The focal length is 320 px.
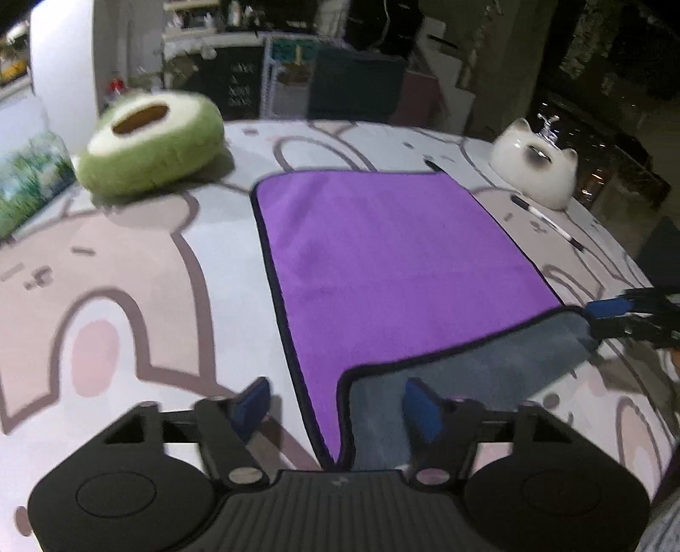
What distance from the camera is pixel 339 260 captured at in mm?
253

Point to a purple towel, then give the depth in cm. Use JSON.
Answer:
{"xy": [382, 263], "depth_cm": 26.1}

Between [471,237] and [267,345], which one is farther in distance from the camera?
[471,237]

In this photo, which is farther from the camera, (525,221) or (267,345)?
(525,221)

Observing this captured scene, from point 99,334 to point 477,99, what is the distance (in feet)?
11.144

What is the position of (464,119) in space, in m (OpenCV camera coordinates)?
(0.997, -1.526, 2.055)

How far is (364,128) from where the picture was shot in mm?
490

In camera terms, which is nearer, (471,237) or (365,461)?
(365,461)

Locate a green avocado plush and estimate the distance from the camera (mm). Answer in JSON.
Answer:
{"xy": [153, 144], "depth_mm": 232}

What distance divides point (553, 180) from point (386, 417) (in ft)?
1.629

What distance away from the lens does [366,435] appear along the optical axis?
0.519ft

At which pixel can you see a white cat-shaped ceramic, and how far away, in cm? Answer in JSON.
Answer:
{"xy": [535, 165], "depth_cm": 41.6}

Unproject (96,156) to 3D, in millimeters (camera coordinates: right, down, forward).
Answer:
(-238, -152, 214)

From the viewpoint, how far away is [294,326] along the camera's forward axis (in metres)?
0.206

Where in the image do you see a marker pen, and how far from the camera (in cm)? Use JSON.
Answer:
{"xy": [548, 221], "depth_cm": 40.2}

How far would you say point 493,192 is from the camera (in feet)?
1.393

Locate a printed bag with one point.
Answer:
(29, 182)

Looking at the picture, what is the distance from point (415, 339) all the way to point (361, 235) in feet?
0.373

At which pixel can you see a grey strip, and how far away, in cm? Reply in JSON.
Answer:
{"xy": [459, 373], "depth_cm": 19.6}

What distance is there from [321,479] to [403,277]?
0.697 feet

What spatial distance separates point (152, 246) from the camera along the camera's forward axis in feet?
0.780

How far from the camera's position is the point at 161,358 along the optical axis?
179mm

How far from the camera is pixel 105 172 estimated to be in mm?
223
